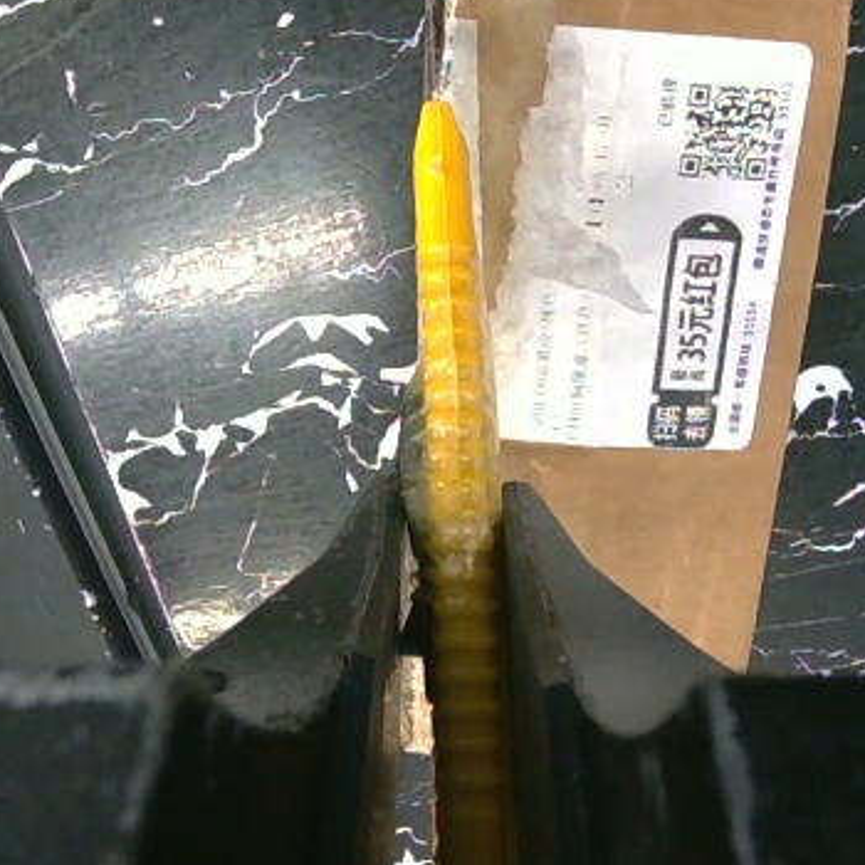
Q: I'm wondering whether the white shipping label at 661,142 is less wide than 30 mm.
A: No
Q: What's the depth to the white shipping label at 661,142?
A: About 168 mm
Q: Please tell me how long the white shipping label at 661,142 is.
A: About 75 mm
